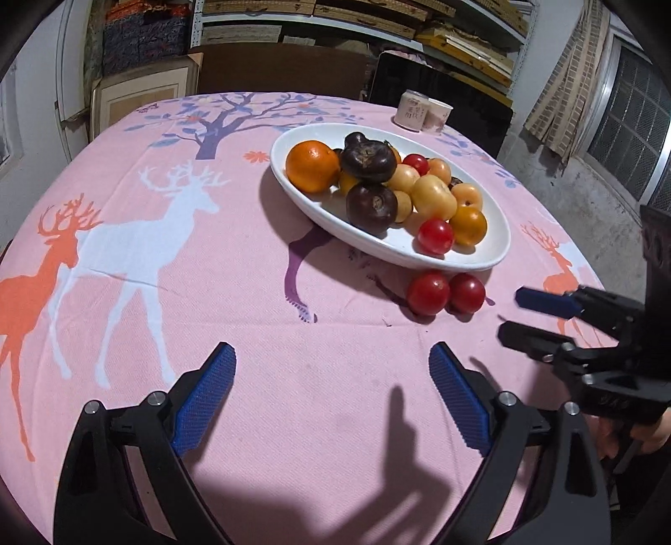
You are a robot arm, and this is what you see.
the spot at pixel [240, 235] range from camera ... 7 inches.
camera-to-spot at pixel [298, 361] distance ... 5 inches.
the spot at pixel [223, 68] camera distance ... 34 inches.
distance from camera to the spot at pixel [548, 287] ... 9 inches.
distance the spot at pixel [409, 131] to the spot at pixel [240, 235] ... 19 inches.
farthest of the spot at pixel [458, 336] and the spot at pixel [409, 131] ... The spot at pixel [409, 131].
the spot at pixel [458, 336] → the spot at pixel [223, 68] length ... 55 inches.
